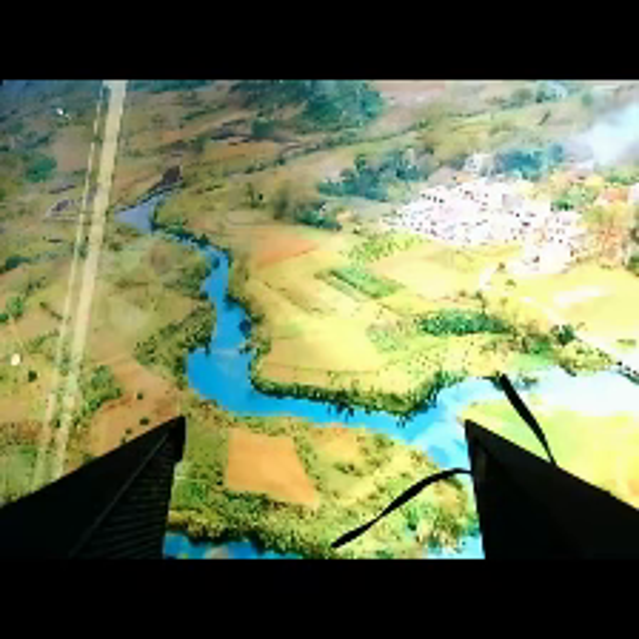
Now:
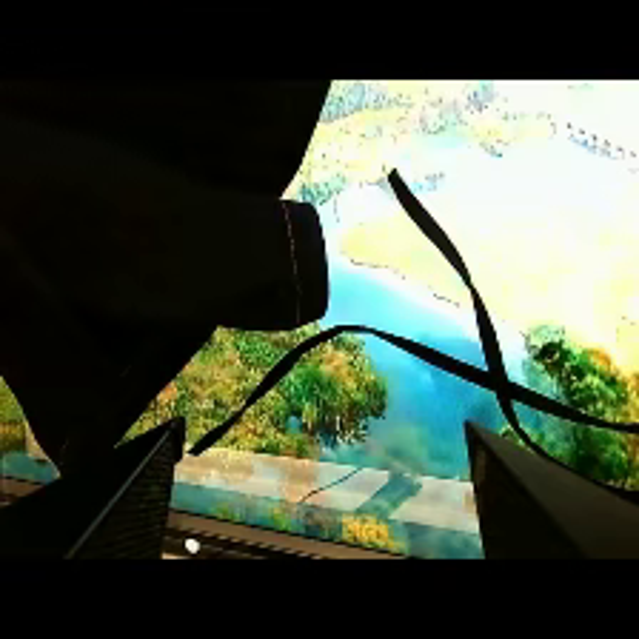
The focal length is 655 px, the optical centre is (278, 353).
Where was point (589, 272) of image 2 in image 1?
[618, 456]
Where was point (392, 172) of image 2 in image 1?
[495, 378]
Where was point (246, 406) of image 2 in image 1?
[375, 517]
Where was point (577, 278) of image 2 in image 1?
[610, 459]
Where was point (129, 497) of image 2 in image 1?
on the gripper
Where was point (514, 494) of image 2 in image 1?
on the gripper
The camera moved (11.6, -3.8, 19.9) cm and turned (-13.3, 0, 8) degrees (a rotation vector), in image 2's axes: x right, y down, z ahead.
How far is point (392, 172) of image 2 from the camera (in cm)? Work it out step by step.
Same point in image 1: (495, 378)
Lens distortion: small
Without the rotation = (495, 378) rotated by (13.3, 0, -8) degrees = (491, 193)
Disparity in x = 491 - 392 = 99 px
Pixels from centre = 491 - 278 = 213 px
Depth = (focal length · move right - pixels from centre · move ahead) / disparity = (655 · 11.6 - 213 · 19.9) / 99 = (7598 - 4238.7) / 99 = 3359.3 / 99 = 33.9 cm
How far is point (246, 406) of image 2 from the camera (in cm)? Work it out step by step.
Same point in image 1: (375, 517)
Lens distortion: small
Without the rotation = (375, 517) rotated by (13.3, 0, -8) degrees = (383, 348)
Disparity in x = 383 - 246 = 137 px
Pixels from centre = 383 - 278 = 105 px
Depth = (focal length · move right - pixels from centre · move ahead) / disparity = (655 · 11.6 - 105 · 19.9) / 137 = (7598 - 2089.5) / 137 = 5508.5 / 137 = 40.2 cm
